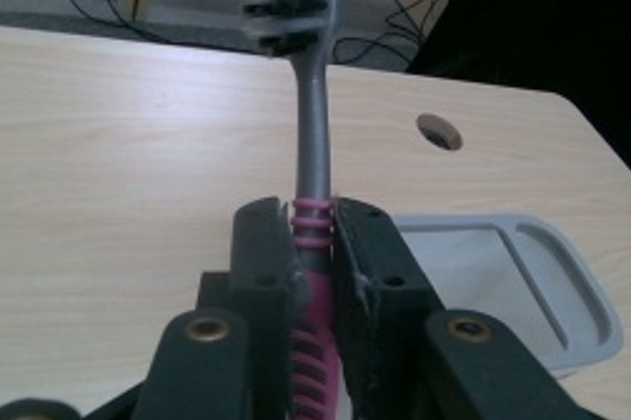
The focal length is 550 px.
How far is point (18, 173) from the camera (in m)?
0.330
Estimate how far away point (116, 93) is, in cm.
40.1
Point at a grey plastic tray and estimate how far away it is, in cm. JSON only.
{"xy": [507, 271], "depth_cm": 26.8}
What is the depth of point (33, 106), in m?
0.367
